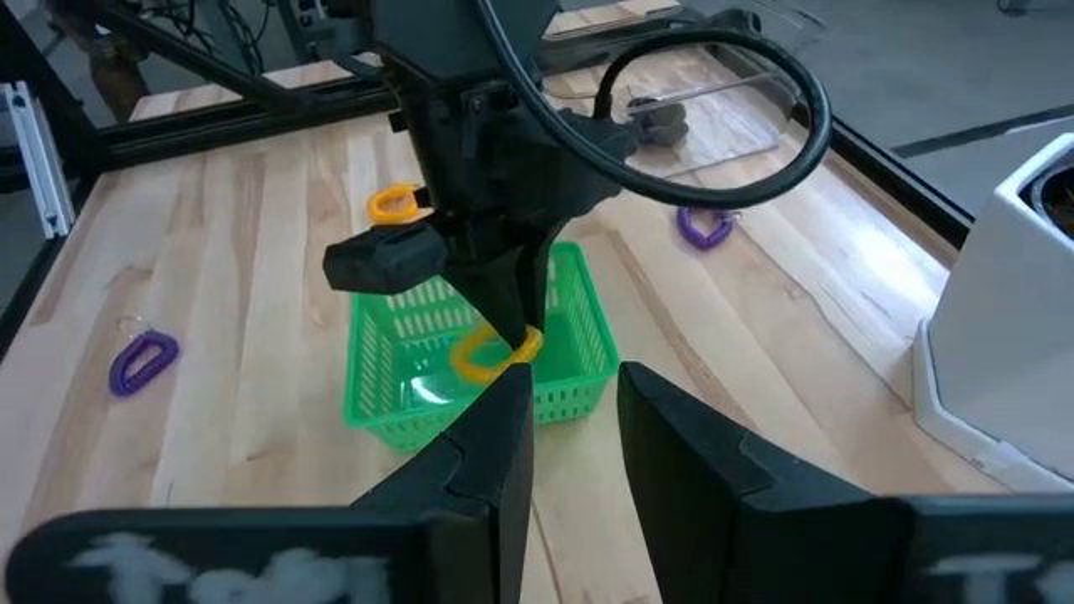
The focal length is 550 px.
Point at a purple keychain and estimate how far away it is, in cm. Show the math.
Position in the image: (707, 242)
Edge pixels: (678, 229), (732, 229)
Size in pixels = 732 - 678 = 54 px
Physical size ≈ 4.3 cm
Depth = focal length × physical size / size in pixels = 550 × 4.3 / 54 = 43.8 cm
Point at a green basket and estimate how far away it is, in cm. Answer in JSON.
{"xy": [408, 395], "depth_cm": 36.5}
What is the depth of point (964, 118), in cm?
208.7
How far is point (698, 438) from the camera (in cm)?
7.4
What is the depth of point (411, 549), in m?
0.035
